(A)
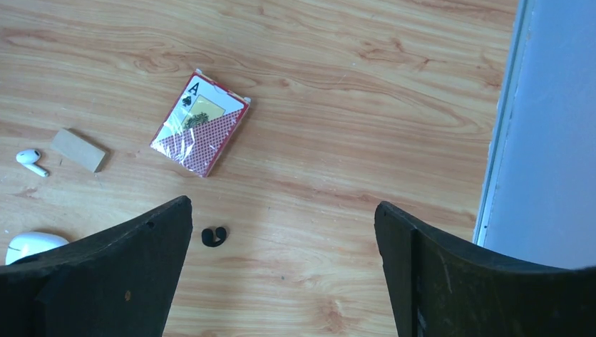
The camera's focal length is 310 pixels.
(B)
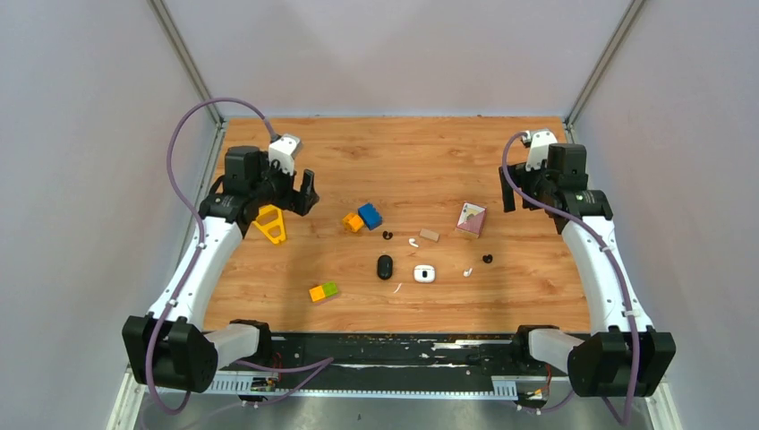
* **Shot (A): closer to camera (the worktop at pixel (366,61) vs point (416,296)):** point (416,296)
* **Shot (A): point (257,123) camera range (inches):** 13.4
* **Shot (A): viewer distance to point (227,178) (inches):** 13.3
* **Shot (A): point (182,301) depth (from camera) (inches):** 13.3
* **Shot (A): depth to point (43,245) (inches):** 11.8
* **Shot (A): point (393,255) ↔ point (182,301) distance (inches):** 11.8
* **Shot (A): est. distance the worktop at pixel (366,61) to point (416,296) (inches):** 12.0
